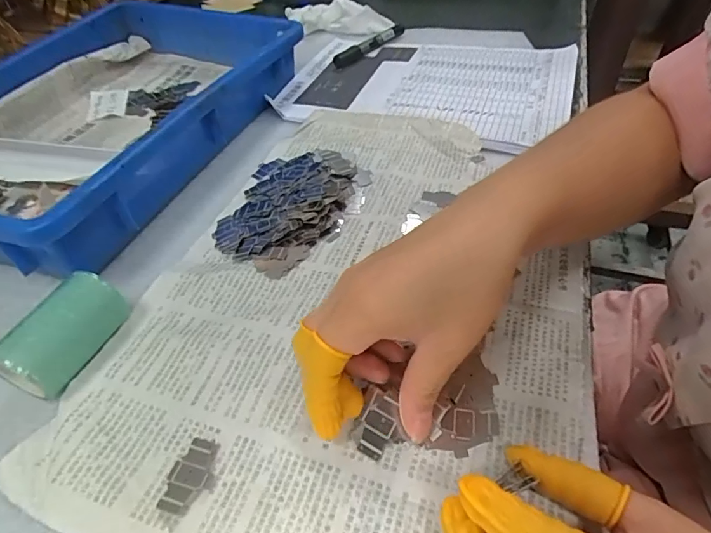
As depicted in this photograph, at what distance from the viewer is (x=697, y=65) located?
258 mm

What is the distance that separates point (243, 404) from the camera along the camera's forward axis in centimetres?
24.7

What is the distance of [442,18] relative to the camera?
29.37 inches

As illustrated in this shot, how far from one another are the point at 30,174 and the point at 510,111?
1.431ft

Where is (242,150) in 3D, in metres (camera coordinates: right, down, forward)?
(-0.107, -0.110, 0.432)

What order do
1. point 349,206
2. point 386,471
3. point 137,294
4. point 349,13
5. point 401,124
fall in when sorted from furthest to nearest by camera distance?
1. point 349,13
2. point 401,124
3. point 349,206
4. point 137,294
5. point 386,471

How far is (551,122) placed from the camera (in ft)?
1.381

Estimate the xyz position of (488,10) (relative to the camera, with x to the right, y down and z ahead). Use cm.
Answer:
(21.6, -41.5, 74.0)

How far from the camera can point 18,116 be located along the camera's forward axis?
44.1 centimetres

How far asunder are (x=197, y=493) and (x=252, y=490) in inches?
1.05

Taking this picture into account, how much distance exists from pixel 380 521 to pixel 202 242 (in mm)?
229

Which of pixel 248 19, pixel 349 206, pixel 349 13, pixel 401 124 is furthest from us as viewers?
pixel 349 13

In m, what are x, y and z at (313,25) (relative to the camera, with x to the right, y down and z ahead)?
(-0.056, -0.326, 0.618)

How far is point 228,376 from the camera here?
0.259 meters

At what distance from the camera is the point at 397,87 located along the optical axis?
19.31 inches

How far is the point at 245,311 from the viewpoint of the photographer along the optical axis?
0.962 feet

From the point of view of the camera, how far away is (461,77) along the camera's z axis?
1.639 feet

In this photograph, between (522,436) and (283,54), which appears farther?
(283,54)

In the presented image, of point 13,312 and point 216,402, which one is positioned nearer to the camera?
point 216,402

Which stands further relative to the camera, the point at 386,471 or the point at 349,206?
the point at 349,206

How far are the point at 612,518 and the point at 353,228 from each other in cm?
22.9

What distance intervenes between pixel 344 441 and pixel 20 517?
153mm

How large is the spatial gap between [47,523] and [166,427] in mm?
61
